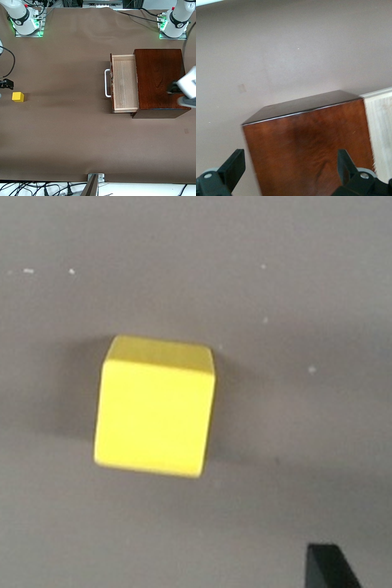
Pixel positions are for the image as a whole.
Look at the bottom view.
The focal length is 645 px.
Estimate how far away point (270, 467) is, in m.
0.34
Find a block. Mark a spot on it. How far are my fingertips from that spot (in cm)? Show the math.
Where the fingertips would meet: pixel (123, 559), depth ≈ 16.4 cm
Block: pixel (156, 406), depth ≈ 28.8 cm
Forward = object depth - fingertip depth = 28.8 - 16.4 = 12.4 cm
Right of the fingertips ≈ 0.7 cm
Down from the fingertips ≈ -2.3 cm
Straight-line distance = √(forward² + right² + down²) = √(12.4² + 0.7² + (-2.3)²) = 12.6 cm
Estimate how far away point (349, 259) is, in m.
0.31
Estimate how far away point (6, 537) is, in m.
0.35
